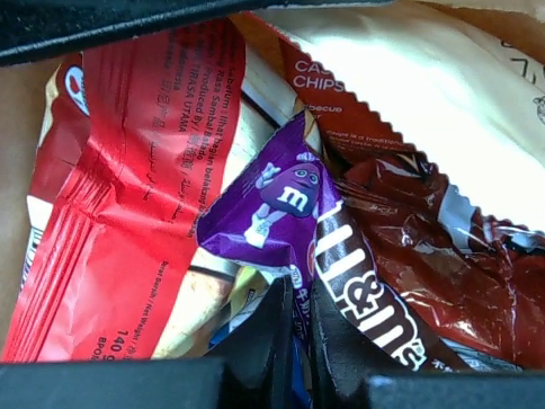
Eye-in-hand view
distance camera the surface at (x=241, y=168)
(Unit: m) I'd estimate 0.149 m.
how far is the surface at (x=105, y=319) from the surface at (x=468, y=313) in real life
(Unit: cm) Approximately 14.5 cm.
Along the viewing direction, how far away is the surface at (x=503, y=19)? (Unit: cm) About 13.5 cm.
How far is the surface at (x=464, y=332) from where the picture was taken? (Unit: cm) Maybe 18.2 cm.
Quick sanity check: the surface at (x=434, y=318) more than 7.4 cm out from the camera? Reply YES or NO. YES
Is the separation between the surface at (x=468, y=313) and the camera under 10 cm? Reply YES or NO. NO
